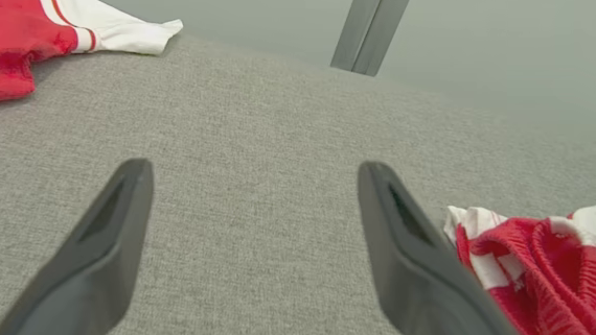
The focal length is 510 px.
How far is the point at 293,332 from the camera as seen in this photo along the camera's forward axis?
8.46 inches

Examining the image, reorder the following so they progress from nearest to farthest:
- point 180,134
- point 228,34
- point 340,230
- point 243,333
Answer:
point 243,333 → point 340,230 → point 180,134 → point 228,34

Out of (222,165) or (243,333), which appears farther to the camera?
(222,165)

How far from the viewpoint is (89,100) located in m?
0.297

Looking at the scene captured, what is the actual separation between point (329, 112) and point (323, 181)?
8.8 centimetres

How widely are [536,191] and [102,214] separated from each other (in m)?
0.340

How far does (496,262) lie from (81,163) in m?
0.210

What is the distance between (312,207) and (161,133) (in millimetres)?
98

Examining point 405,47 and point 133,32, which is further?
point 405,47

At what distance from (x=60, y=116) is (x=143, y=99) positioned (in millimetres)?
55

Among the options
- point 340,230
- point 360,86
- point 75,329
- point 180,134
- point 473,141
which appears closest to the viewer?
point 75,329

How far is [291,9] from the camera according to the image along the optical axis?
28.63 inches

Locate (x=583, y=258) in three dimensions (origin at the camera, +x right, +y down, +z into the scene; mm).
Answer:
(125, 40, 239)

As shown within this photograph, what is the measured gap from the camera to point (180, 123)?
0.304 m

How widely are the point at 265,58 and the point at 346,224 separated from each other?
8.25 inches

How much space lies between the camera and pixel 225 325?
8.18 inches

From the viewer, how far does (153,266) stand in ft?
0.714

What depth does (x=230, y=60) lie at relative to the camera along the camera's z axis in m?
0.410

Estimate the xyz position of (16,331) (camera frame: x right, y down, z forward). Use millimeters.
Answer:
(-37, 22, 64)

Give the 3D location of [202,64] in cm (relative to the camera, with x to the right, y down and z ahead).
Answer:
(-7.4, -8.1, 38.4)

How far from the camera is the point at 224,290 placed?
0.722 ft

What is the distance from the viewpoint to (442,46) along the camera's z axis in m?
0.780

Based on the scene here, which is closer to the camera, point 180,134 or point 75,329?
point 75,329
